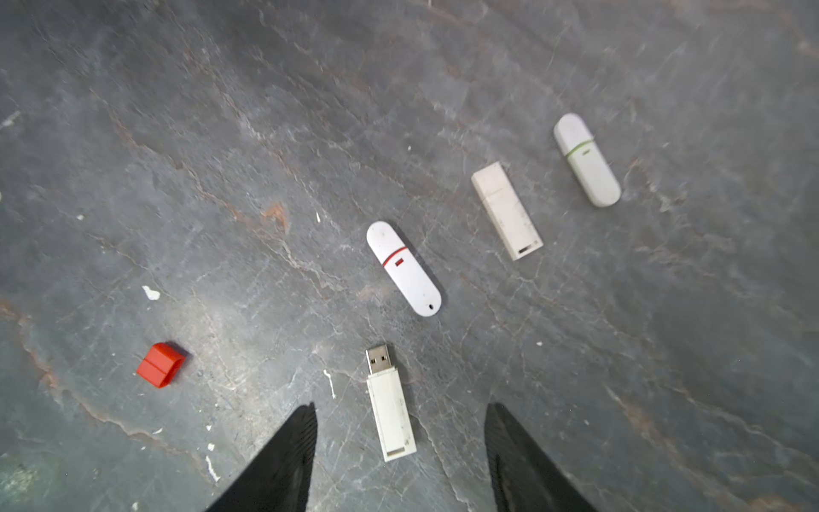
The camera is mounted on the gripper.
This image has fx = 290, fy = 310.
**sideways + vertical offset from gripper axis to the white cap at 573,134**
Move the gripper 10.8cm to the right and 7.1cm up.

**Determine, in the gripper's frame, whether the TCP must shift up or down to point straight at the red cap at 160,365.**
In the gripper's own frame, the vertical direction toward the red cap at 160,365 is down.

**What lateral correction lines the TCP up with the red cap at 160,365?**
13.2cm to the left, more or less.

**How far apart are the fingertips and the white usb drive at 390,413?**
Distance is 6.5cm.

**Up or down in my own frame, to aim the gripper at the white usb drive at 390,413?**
The gripper should go down.

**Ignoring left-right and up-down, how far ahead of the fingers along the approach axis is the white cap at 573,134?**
Around 13.4cm to go.

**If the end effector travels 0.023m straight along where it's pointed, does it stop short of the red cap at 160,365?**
yes

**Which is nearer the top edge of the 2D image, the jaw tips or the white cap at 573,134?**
The white cap at 573,134 is nearer the top of the 2D image than the jaw tips.

